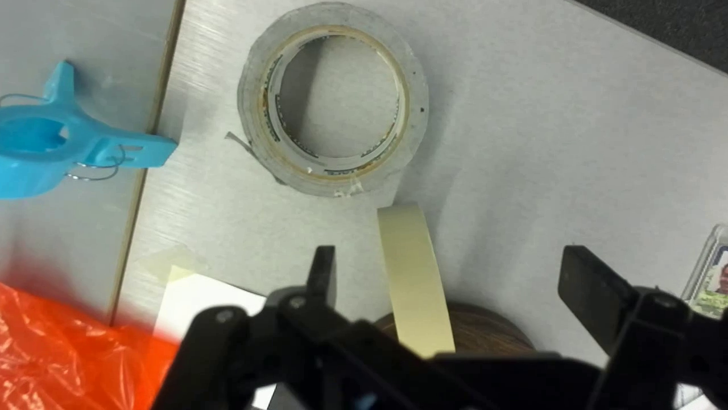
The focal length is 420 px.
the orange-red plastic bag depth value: 29.9 cm
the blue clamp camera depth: 20.1 cm
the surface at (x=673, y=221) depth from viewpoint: 28.2 cm
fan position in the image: Not in this picture
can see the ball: No
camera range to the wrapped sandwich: No wrapped sandwich in this image
